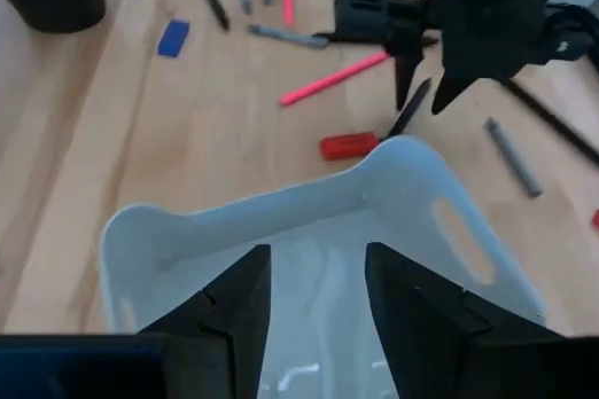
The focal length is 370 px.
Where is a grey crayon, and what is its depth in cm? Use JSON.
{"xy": [515, 162], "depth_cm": 33.1}
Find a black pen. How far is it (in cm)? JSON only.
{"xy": [212, 4], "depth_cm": 40.6}
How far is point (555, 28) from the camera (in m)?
0.226
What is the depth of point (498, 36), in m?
0.218
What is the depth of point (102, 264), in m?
0.171
